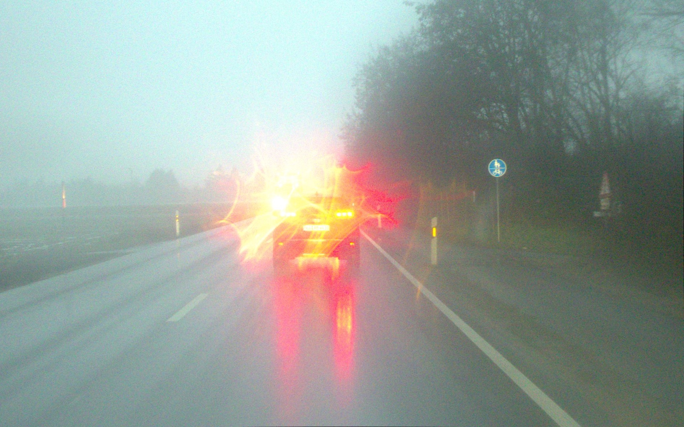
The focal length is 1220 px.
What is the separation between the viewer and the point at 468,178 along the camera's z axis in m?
41.4

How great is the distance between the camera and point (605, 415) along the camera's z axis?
8.97m

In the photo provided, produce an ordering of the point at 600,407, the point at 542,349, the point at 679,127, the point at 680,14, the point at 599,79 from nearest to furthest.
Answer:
1. the point at 600,407
2. the point at 542,349
3. the point at 679,127
4. the point at 680,14
5. the point at 599,79

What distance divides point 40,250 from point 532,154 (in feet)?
56.5

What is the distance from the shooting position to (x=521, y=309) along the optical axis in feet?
57.4

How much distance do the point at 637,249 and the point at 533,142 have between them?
562 inches

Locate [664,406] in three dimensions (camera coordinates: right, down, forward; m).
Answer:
(2.57, 1.55, 9.63)

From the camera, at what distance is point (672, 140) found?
2246cm

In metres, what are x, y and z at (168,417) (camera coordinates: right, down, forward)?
(-1.18, 1.43, 8.41)

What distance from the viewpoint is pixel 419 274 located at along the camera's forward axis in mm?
23261

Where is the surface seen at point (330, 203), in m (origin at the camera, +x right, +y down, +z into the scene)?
(-0.17, -0.12, 23.45)

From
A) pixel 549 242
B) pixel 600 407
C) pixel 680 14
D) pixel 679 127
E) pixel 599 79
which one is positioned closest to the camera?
pixel 600 407

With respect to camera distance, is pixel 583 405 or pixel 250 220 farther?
pixel 250 220

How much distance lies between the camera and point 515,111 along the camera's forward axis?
41136 mm

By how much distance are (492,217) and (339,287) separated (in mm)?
18762

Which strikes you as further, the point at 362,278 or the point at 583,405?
the point at 362,278

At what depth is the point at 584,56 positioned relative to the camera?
169 ft

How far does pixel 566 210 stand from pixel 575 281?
19.6 m

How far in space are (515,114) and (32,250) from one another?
1726 cm

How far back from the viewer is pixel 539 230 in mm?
43765

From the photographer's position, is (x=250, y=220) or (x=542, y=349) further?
(x=250, y=220)

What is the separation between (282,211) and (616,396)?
14055mm

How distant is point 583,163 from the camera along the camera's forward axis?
4656cm
